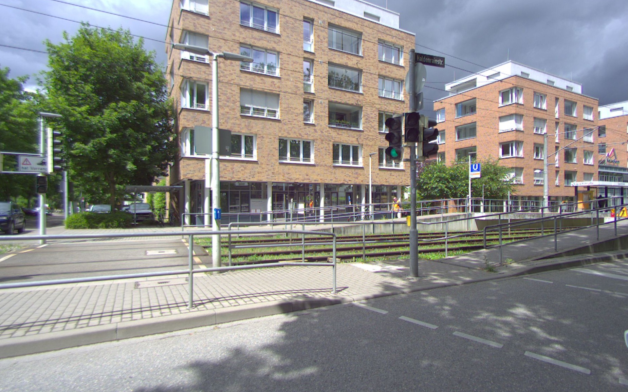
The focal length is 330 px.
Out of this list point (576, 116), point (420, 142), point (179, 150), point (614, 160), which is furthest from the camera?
point (614, 160)

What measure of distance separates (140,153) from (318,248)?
14.5m

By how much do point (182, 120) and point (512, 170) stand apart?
33.4m

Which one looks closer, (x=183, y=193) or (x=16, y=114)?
(x=183, y=193)

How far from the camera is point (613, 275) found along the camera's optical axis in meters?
6.86

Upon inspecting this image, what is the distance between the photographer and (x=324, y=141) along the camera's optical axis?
2425 centimetres

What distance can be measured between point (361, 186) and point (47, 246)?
2015cm

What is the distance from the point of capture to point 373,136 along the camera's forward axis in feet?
86.7

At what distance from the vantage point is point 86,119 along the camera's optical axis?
16997 mm

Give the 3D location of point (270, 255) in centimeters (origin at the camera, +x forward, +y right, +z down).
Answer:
(900, -117, 154)

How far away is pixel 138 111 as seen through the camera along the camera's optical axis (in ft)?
62.7

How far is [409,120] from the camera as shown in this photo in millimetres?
6185

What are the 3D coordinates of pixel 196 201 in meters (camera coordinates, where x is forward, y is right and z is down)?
(20.92, -7.31, 0.34)

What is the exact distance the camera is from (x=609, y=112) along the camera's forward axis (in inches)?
2221

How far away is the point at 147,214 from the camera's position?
23903mm

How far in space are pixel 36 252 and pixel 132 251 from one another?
2185mm

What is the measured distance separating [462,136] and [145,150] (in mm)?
35603

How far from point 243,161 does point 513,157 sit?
2947 centimetres

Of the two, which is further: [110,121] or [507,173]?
[507,173]

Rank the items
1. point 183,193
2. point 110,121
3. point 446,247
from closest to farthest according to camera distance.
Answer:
point 446,247 < point 110,121 < point 183,193

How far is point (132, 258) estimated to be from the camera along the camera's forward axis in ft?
25.6

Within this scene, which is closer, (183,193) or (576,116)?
(183,193)

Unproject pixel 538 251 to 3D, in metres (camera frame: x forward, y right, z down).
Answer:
(8.58, 5.82, 1.37)
